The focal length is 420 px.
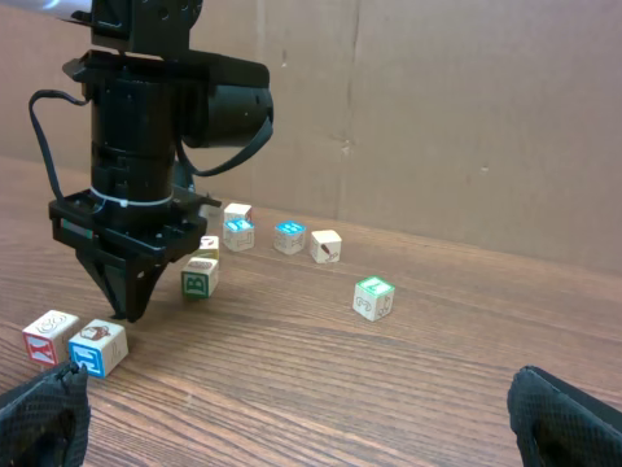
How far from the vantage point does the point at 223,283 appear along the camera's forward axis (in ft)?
1.542

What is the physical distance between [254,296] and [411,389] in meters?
0.189

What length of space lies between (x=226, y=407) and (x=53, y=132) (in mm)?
749

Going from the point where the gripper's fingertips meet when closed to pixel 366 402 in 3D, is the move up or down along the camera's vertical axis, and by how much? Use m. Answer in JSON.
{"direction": "down", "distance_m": 0.099}

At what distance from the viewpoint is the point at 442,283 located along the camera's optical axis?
503 mm

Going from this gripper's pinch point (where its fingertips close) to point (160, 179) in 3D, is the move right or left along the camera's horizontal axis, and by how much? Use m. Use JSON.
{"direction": "left", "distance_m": 0.107}

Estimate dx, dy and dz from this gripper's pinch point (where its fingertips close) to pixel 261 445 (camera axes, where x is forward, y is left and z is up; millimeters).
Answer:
(195, 34, -112)

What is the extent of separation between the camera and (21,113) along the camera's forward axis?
2.753 feet

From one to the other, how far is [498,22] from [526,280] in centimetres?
31.3

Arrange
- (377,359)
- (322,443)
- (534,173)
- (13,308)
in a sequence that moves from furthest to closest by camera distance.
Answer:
(534,173) → (13,308) → (377,359) → (322,443)

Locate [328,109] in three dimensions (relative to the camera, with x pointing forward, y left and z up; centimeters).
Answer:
(59.8, -2.5, 17.6)

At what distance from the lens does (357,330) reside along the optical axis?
0.412 meters

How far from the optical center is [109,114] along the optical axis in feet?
0.871

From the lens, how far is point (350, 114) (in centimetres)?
59.2

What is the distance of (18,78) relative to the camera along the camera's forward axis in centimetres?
80.6

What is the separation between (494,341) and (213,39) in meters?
0.548

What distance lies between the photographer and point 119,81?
0.257 meters

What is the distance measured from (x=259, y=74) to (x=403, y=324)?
0.273 m

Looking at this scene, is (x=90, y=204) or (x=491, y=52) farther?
(x=491, y=52)

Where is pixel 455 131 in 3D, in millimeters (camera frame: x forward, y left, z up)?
(555, -191, 134)

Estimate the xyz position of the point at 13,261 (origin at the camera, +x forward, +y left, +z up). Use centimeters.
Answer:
(48.2, 34.5, -3.2)

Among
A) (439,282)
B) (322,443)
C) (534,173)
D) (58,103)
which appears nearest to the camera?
(322,443)

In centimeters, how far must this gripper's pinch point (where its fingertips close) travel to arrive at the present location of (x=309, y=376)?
27.0

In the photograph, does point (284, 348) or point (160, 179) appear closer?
point (160, 179)

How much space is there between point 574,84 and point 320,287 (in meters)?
0.382

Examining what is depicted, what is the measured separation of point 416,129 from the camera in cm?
57.0

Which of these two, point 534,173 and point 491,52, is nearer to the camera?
point 491,52
